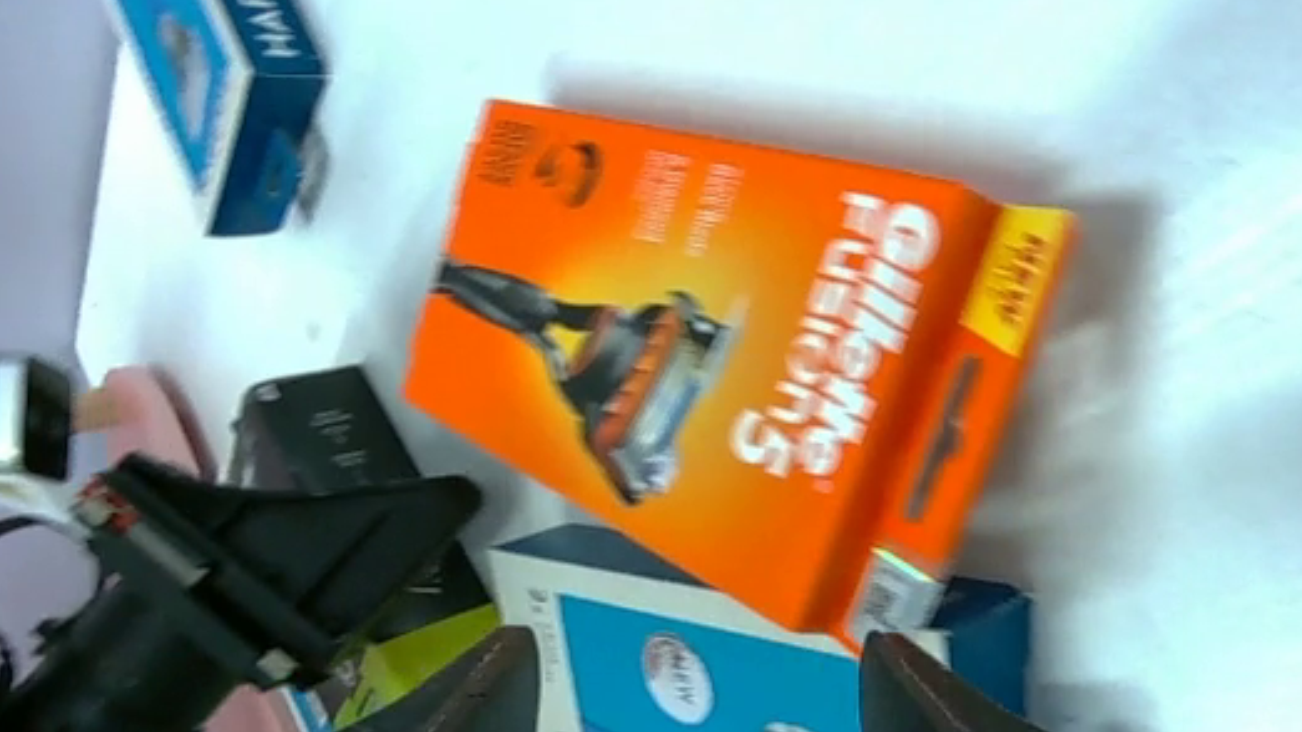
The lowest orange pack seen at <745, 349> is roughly 10 cm across.
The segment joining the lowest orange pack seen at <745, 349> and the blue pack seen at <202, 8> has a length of 34 cm.
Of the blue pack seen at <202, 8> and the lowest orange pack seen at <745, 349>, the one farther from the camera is the blue pack.
